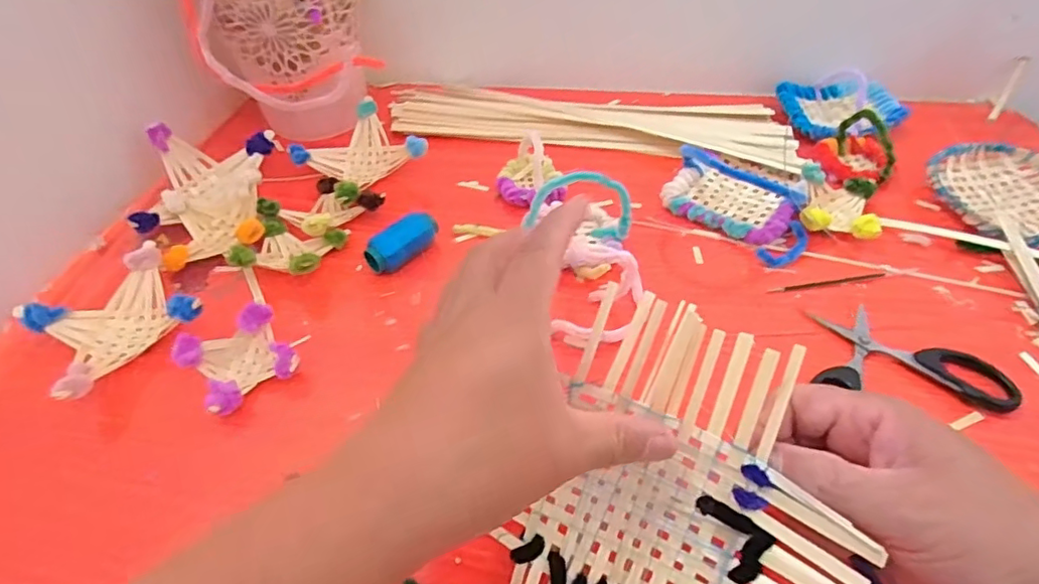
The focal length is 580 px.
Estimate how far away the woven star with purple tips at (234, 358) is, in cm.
33.9
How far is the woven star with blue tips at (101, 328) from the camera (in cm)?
35.5
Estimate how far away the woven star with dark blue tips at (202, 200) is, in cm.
43.1
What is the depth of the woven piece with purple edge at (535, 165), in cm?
45.4
